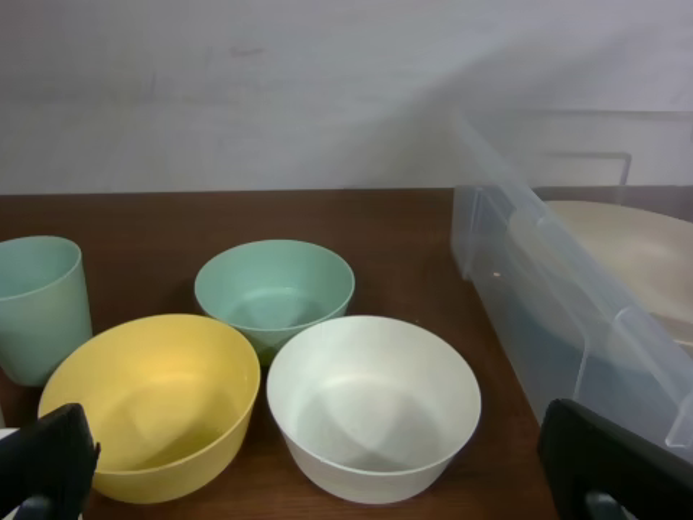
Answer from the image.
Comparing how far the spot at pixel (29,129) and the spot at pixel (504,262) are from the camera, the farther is the spot at pixel (29,129).
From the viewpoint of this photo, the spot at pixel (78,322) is 30.8 cm away.
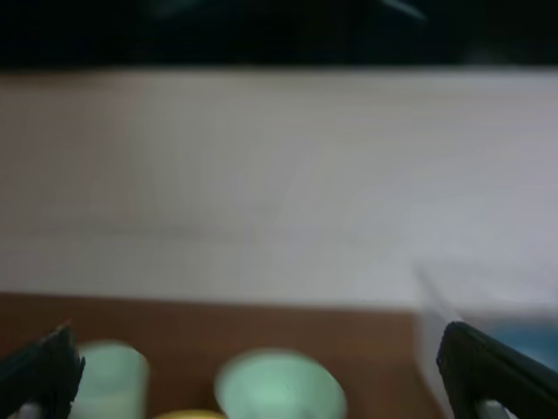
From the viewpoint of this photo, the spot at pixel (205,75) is 58.6 cm away.
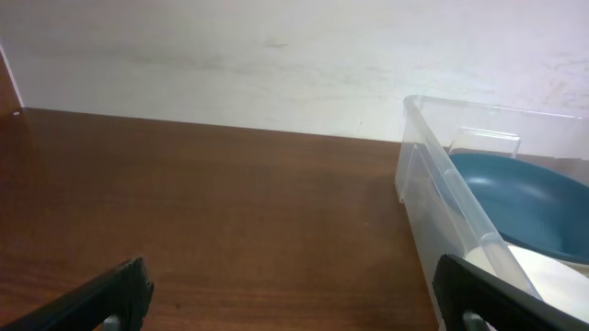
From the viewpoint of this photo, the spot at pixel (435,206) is 31.3 cm away.
